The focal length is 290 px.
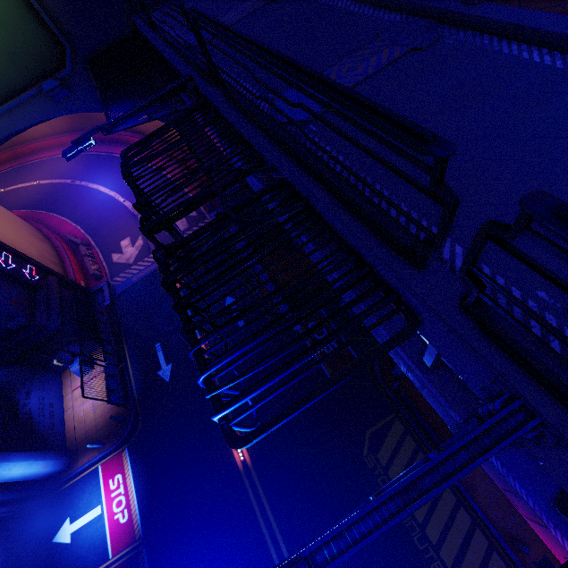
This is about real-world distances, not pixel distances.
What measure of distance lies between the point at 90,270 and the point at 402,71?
1010 inches

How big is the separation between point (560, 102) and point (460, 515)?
1424cm

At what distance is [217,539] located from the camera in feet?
42.7

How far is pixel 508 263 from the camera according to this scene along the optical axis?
2.57 meters

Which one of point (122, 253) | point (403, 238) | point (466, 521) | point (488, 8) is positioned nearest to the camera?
point (403, 238)

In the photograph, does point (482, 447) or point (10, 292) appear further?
point (10, 292)

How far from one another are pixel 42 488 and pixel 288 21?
24.3 meters

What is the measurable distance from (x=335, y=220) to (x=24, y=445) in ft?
68.1

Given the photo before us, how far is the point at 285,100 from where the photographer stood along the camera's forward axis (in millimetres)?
3065

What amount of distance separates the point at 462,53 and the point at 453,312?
4.22 meters

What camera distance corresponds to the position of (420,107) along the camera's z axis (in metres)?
3.87

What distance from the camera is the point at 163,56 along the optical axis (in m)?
8.16

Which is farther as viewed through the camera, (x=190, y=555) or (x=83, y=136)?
(x=190, y=555)

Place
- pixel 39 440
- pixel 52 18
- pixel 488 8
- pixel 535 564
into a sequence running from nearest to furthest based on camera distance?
pixel 535 564, pixel 488 8, pixel 52 18, pixel 39 440

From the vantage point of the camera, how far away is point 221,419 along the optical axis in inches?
111

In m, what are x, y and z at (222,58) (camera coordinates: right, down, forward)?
(-1.38, -5.06, 6.43)

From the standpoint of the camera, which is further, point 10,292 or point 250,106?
point 10,292

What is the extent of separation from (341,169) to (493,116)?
6.13 feet

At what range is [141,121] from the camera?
20.9ft

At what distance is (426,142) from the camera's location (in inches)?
65.2

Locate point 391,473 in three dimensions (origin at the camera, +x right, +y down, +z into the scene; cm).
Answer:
(468, 826, 1245)

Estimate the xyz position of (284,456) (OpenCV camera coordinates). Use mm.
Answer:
(2, 8384, 13895)

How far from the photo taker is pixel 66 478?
16.2 m
